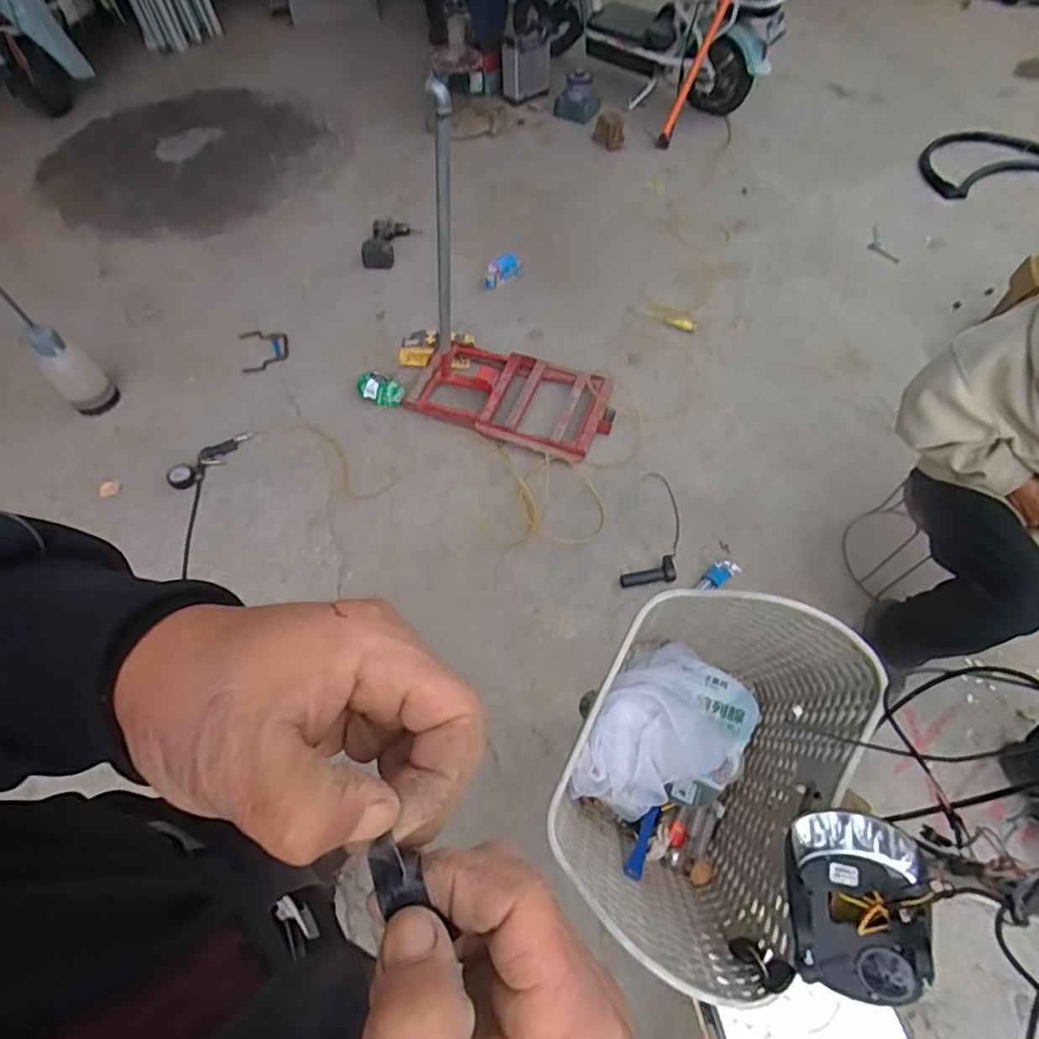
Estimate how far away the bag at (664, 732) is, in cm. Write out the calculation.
Opposite edges: (694, 651), (620, 819)
Real size: about 22.9 cm
Size in the image = sqrt((694 - 620)^2 + (819 - 651)^2) = 184 px
Focal length: about 590 px
Distance = focal length * real size / size in the image = 590 * 22.9 / 184 = 73.4 cm
